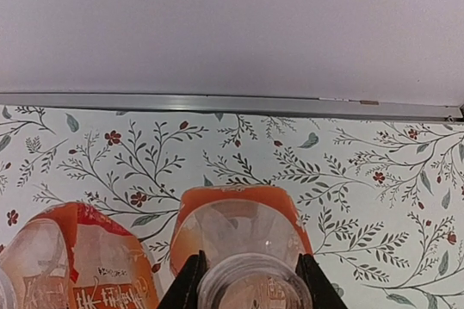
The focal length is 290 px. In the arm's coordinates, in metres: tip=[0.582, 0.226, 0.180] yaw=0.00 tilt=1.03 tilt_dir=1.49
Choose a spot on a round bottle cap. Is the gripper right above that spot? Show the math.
Round bottle cap: pixel (254, 296)
Going straight down, the gripper lands at: (250, 267)
Gap right in the image ~ -0.001 m
Gap up in the image ~ -0.010 m
Image right, in the arm's axes = (cos(yaw), sin(yaw)) = (cos(0.00), sin(0.00)) = (1.000, 0.000)
Image up, in the arm's axes = (-sin(yaw), cos(yaw)) = (0.000, 1.000)
Move = gap right * image right + gap up * image up = -0.001 * (1.000, 0.000) + (-0.010) * (0.000, 1.000) = (-0.001, -0.010) m
Target = tip + move = (0.582, 0.226) + (-0.001, -0.010) = (0.581, 0.216) m
Distance to move = sqrt((-0.001)**2 + (-0.010)**2) = 0.010 m
Lined up (within 0.02 m)? 0.010 < 0.02, so yes
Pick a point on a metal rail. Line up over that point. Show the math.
Metal rail: pixel (228, 103)
Going straight down, the gripper lands at: (250, 267)
Gap right in the image ~ 0.000 m
Gap up in the image ~ 0.193 m
Image right, in the arm's axes = (cos(yaw), sin(yaw)) = (cos(0.00), sin(0.00)) = (1.000, 0.000)
Image up, in the arm's axes = (-sin(yaw), cos(yaw)) = (0.000, 1.000)
Move = gap right * image right + gap up * image up = 0.000 * (1.000, 0.000) + 0.193 * (0.000, 1.000) = (0.000, 0.193) m
Target = tip + move = (0.582, 0.226) + (0.000, 0.193) = (0.582, 0.419) m
Distance to move = sqrt(0.000**2 + 0.193**2) = 0.193 m
Already lined up (within 0.02 m)? 0.193 >= 0.02, so no
